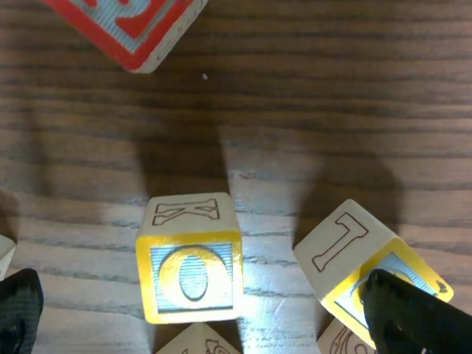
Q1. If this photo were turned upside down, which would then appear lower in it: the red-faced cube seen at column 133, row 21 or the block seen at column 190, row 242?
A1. the red-faced cube

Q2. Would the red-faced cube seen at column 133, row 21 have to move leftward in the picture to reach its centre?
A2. no

